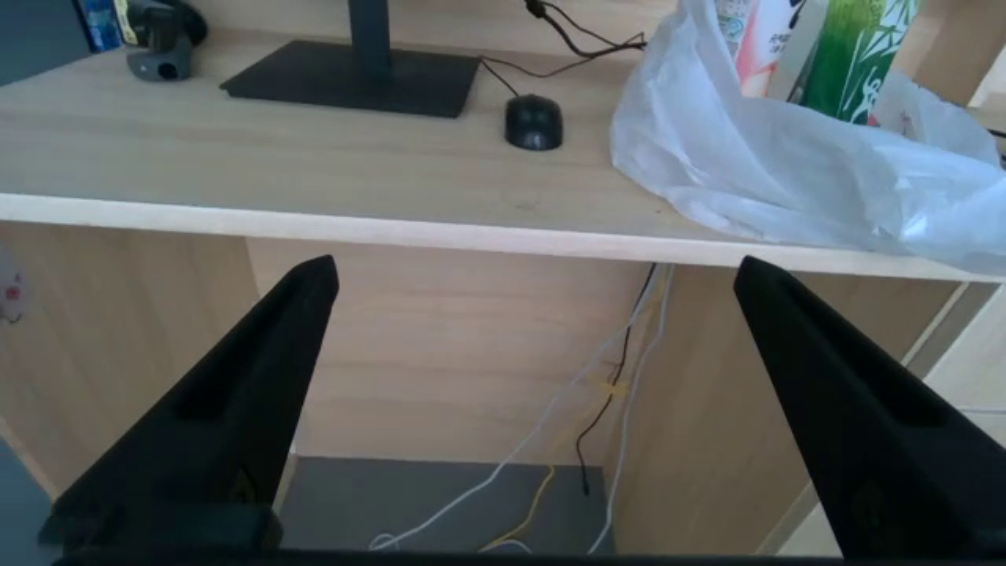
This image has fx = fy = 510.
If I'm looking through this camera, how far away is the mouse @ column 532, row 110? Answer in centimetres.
Approximately 44.1 centimetres.

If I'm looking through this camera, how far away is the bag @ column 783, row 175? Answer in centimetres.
Approximately 31.2 centimetres.

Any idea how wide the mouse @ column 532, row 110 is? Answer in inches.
Approximately 1.9 inches.

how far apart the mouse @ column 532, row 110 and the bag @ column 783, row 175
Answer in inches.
Approximately 8.4 inches.

